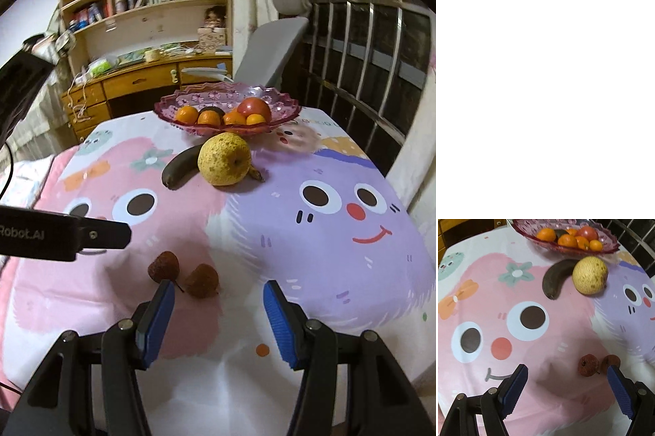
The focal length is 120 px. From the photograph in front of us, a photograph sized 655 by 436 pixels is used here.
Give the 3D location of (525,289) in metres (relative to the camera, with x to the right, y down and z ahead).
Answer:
(-0.040, -0.068, 0.217)

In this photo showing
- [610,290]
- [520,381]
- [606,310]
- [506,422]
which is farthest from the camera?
[610,290]

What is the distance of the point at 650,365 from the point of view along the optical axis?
0.623 ft

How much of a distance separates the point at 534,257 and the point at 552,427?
0.327 m

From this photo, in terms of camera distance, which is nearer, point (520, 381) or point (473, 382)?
point (520, 381)

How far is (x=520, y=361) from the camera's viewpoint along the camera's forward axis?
0.173 metres

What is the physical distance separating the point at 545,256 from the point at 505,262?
0.305ft

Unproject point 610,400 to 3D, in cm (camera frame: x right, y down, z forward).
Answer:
(10.2, 12.3, 16.1)

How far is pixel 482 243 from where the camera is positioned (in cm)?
26.3

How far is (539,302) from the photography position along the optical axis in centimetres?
21.0

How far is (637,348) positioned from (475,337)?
302 mm

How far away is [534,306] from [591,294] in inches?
4.53

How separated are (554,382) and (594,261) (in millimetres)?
204

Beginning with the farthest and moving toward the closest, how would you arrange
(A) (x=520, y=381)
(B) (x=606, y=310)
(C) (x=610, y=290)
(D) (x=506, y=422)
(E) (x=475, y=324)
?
(C) (x=610, y=290) > (B) (x=606, y=310) > (E) (x=475, y=324) > (D) (x=506, y=422) > (A) (x=520, y=381)

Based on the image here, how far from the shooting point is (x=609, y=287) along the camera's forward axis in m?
0.247

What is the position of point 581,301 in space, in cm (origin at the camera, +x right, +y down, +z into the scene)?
(6.4, -4.8, 22.0)

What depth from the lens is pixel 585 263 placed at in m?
0.181

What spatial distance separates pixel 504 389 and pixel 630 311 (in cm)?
27.9

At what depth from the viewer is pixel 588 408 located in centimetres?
15.5

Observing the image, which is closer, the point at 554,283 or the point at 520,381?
the point at 520,381

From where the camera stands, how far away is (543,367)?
0.173 m

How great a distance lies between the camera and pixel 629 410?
5.3 cm

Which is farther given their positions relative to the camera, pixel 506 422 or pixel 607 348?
pixel 607 348
